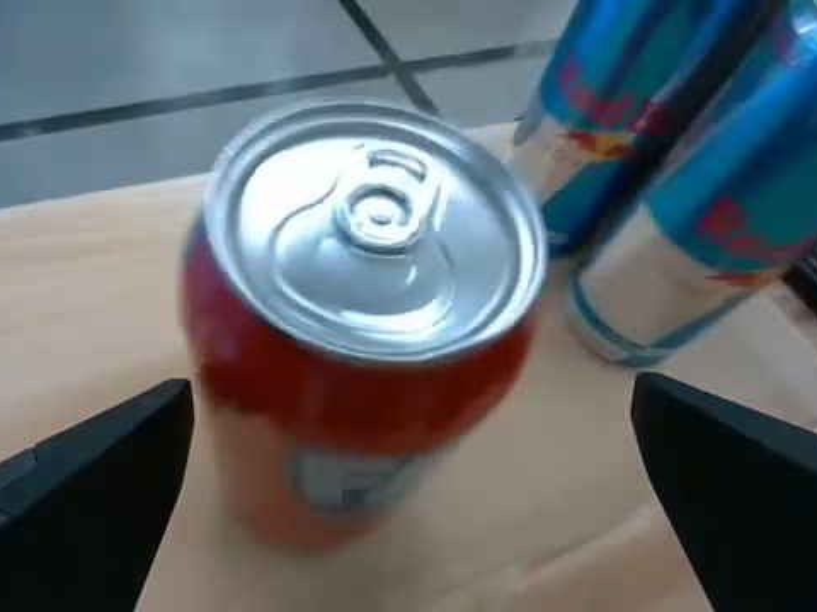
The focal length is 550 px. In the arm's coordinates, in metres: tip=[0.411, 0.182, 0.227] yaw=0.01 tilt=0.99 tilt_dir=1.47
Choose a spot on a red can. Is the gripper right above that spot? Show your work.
Red can: pixel (359, 323)
Spot straight below the gripper: (405, 406)
Error right in the image ≈ -0.013 m
Error up in the image ≈ 0.000 m
Image right, in the arm's axes = (cos(yaw), sin(yaw)) = (cos(0.01), sin(0.01)) = (1.000, 0.010)
Image up, in the arm's axes = (-sin(yaw), cos(yaw)) = (-0.010, 1.000)
Move = error right · image right + error up · image up = -0.013 · (1.000, 0.010) + 0.000 · (-0.010, 1.000) = (-0.013, 0.000) m
New position = tip + move = (0.411, 0.182) + (-0.013, 0.000) = (0.398, 0.182) m
Distance to move = √((-0.013)² + 0.000²) = 0.013 m
Lined up (within 0.02 m)? 0.013 < 0.02, so yes
